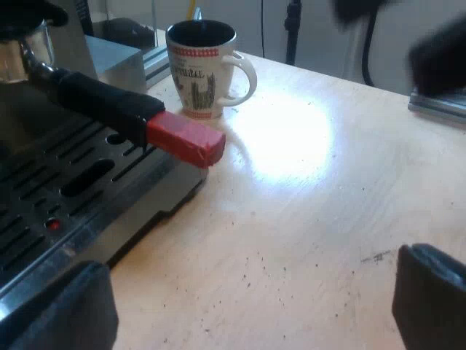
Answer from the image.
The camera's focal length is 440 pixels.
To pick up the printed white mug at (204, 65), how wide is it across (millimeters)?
About 90 millimeters
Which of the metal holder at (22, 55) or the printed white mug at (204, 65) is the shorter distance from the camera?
The metal holder
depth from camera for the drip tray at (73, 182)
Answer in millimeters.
About 375 millimeters
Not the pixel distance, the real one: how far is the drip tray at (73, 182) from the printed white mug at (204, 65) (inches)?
About 8.1 inches
